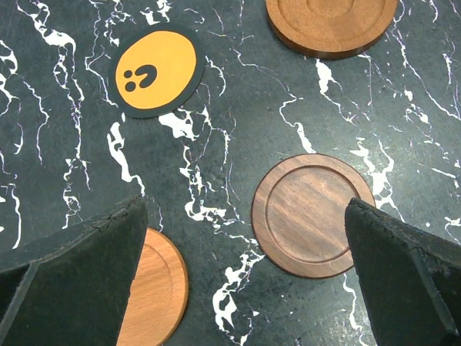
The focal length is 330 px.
Which half, top or bottom, does the light orange coaster at (159, 284) occupy after the frame is given a three-quarter turn clockwise? bottom
Starting at the middle of the photo, does the path to the orange face-print coaster at (157, 66) head away from or towards the left border? towards
